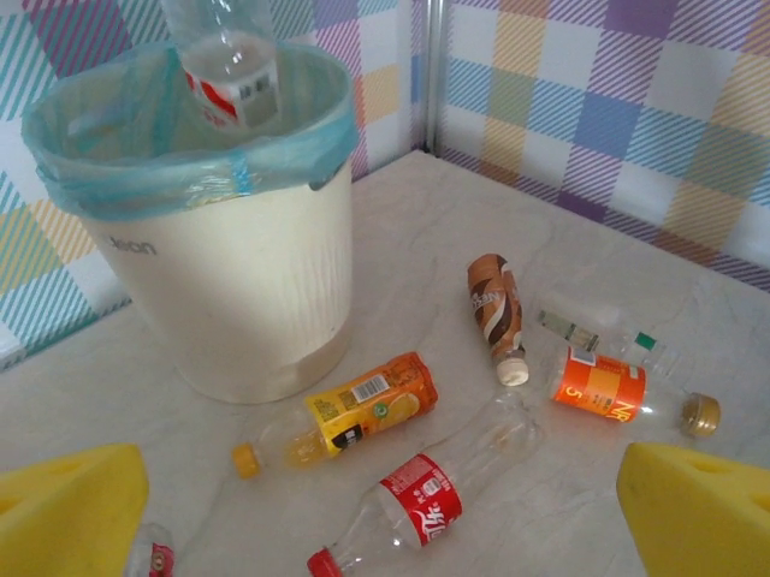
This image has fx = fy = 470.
Question: To point the jaws dead-on at the red label located at (426, 493), how much should they move horizontally and vertically in the end effector's frame? Reply in plain English.
Answer: You point straight at the red label located at (426, 493) after moving 0.039 meters right and 0.243 meters down.

Question: How far ahead, along the approach direction, is the bottle located at (407, 510) from the gripper fingers? Reply in plain English.
Answer: Along the tool axis, the bottle located at (407, 510) sits beyond the tool tip by 0.191 meters.

Question: Compute the distance along the gripper's forward axis from the finger tips to the red label located at (426, 493). Reply in plain English.
Answer: Along where the gripper points, the separation between its tips and the red label located at (426, 493) is 0.202 meters.

